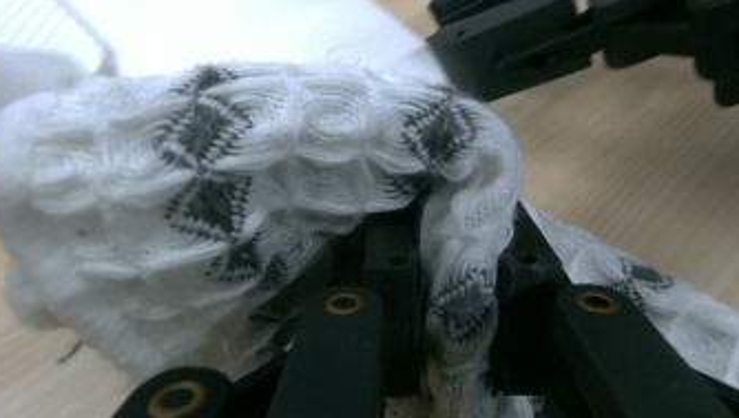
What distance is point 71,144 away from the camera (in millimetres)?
73

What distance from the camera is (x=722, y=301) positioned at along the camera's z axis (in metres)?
0.137

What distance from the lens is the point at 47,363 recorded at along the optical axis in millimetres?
117

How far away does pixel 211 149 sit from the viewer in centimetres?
7.5

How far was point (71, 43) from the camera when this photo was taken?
5.23 inches

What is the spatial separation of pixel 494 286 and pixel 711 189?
127mm

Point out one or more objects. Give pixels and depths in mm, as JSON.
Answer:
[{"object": "white cloth", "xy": [266, 182], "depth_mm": 78}]

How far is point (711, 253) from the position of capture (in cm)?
14.6

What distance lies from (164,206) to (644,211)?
0.467 ft

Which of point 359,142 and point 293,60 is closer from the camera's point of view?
point 359,142

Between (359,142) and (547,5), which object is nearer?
(359,142)

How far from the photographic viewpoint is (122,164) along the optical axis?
0.073 meters

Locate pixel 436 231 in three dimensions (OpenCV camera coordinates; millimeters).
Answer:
(11, 4, 80)

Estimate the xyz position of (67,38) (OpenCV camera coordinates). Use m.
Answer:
(-0.081, -0.046, 0.133)

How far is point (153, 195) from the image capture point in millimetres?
73

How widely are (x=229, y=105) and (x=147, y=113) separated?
0.012 meters
